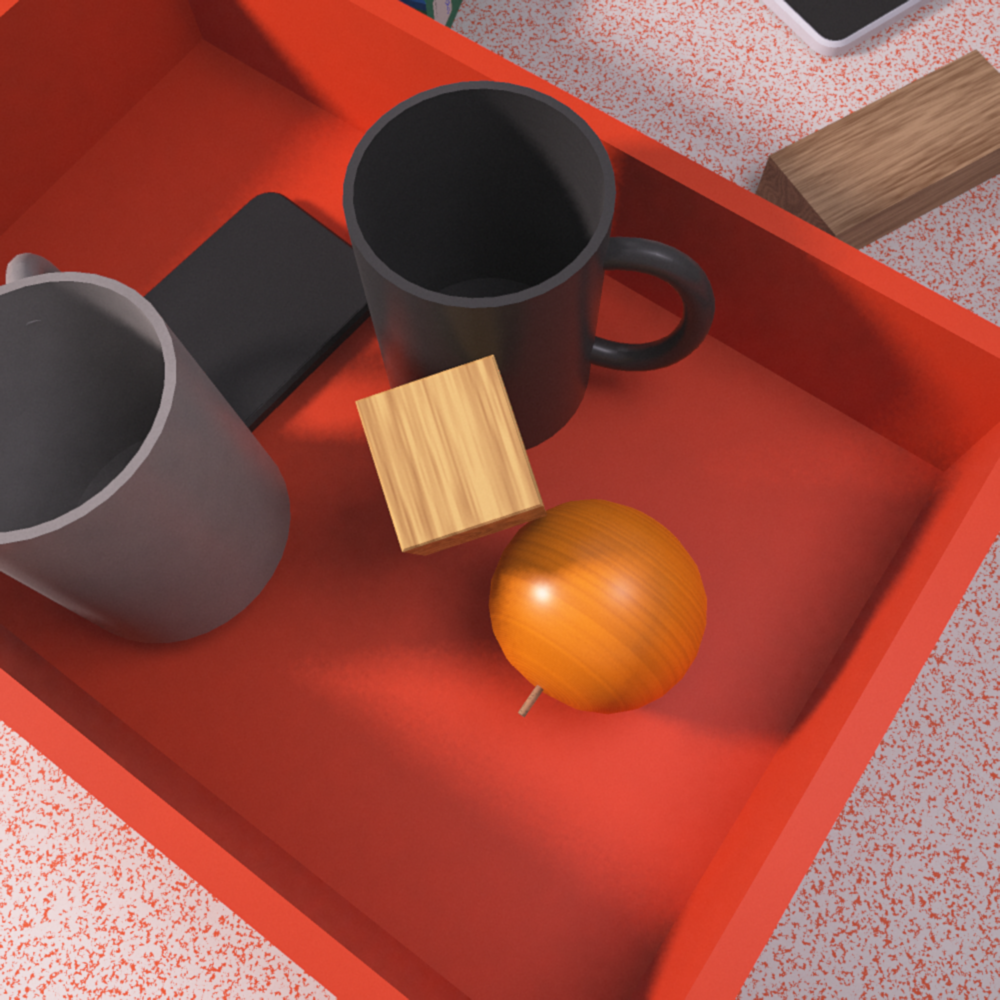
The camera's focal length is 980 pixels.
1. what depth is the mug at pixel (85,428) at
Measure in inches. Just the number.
13.1
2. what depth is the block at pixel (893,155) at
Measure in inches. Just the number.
15.0
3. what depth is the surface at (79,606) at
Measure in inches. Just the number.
11.4
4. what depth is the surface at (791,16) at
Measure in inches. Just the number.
16.9
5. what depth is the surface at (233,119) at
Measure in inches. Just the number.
16.5
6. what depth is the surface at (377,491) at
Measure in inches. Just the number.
14.2
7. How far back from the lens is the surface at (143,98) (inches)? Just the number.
16.7
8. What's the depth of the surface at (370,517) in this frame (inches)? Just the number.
14.0
